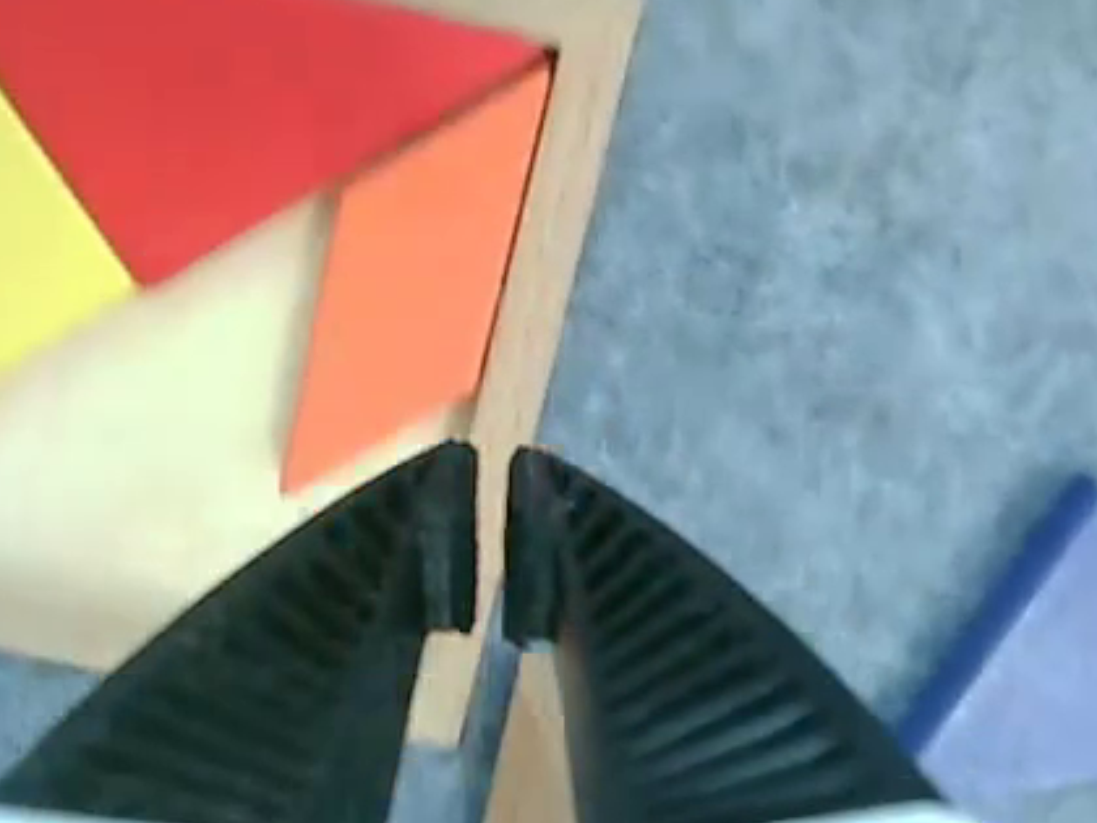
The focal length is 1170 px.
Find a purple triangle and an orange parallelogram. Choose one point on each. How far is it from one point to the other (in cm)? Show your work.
Purple triangle: pixel (1046, 677), depth ~ 18.4 cm
Orange parallelogram: pixel (413, 280), depth ~ 17.0 cm
Gap across the image ~ 11.5 cm
Depth gap = 18.4 - 17.0 = 1.4 cm
Distance = sqrt(gap across the image**2 + depth gap**2) = sqrt(11.5**2 + 1.4**2) = 11.6 cm
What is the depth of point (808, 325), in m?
0.179
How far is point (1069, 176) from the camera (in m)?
0.175
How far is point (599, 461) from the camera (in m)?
0.184
